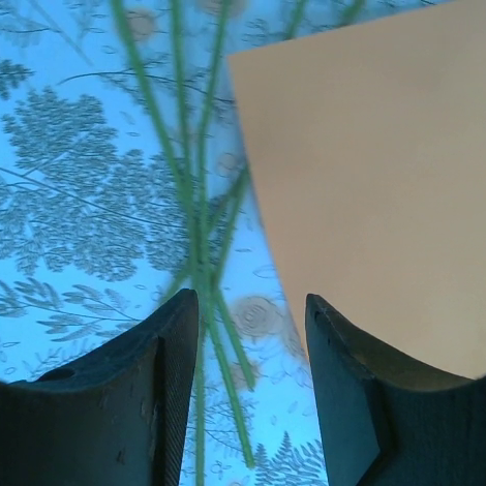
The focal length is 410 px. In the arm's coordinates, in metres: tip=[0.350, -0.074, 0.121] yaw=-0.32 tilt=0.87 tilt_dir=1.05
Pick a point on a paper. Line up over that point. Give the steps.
Paper: at (413, 139)
Spot straight below the gripper: (214, 275)
Error right in the picture: about 0.132 m
Error up in the picture: about 0.089 m
Picture right, in the arm's axes = (cos(yaw), sin(yaw)) = (cos(-0.32), sin(-0.32)) = (0.949, -0.315)
Picture up, in the arm's axes = (-sin(yaw), cos(yaw)) = (0.315, 0.949)
Move = error right * picture right + error up * picture up = 0.132 * (0.949, -0.315) + 0.089 * (0.315, 0.949) = (0.153, 0.043) m
Target = tip + move = (0.350, -0.074) + (0.153, 0.043) = (0.503, -0.031) m
Distance to move = sqrt(0.153^2 + 0.043^2) = 0.159 m
Already lined up (within 0.02 m)? 0.159 >= 0.02, so no
